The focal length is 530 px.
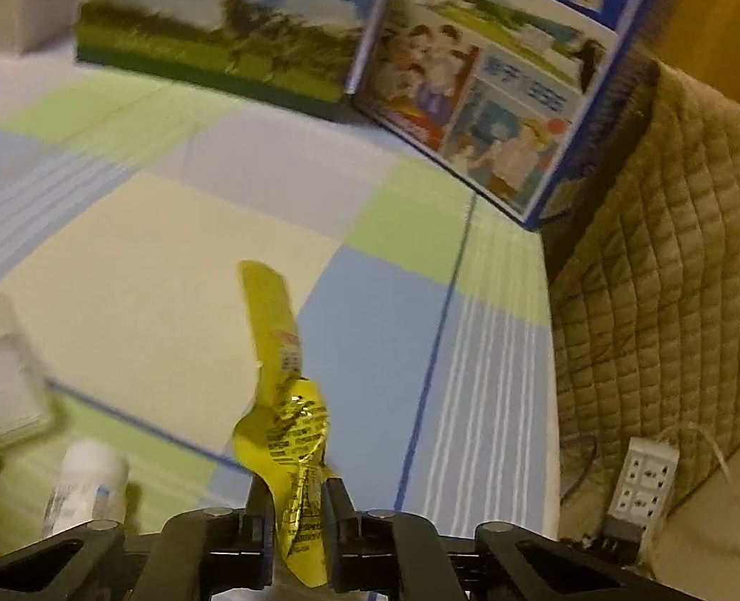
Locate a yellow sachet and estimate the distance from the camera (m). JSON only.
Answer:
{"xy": [290, 439], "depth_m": 0.141}

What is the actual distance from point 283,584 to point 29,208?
0.257 metres

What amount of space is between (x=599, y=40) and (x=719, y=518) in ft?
2.124

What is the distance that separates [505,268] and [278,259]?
0.564ft

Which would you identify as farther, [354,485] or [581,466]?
[581,466]

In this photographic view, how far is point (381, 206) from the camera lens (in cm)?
38.7

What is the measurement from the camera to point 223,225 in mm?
312

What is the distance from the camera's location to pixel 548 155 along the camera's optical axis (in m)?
0.406

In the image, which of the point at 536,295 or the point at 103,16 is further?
the point at 103,16

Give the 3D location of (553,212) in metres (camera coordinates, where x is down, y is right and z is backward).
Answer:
(-0.082, 0.168, -0.460)

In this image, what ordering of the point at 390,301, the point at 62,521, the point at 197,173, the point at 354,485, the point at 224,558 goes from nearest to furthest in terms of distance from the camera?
1. the point at 224,558
2. the point at 62,521
3. the point at 354,485
4. the point at 390,301
5. the point at 197,173

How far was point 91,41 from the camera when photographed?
42.7cm

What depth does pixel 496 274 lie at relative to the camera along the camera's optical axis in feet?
1.223

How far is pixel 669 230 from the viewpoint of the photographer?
495mm

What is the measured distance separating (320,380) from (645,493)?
1.833 feet

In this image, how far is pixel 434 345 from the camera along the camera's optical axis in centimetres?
29.3

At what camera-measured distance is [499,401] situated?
27.8cm

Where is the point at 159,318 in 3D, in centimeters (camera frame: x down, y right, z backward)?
(0.8, -10.1, -24.1)
